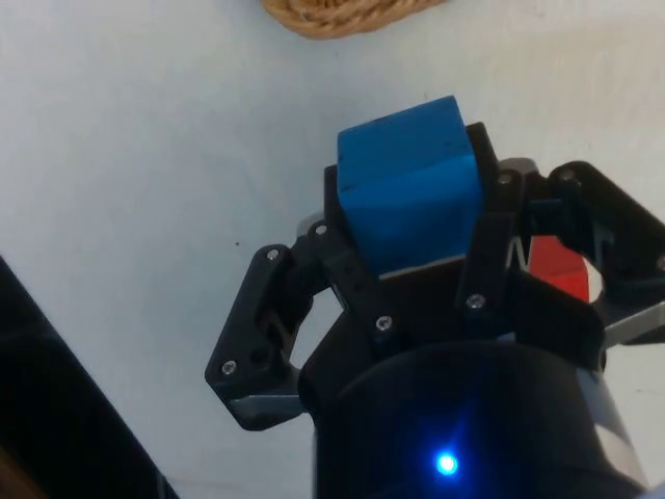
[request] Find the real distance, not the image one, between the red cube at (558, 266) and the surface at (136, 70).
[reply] Around 27.8 cm.
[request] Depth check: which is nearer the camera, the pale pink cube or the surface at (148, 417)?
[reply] Can't see any pale pink cube.
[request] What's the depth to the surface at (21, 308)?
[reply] Around 140.3 cm.
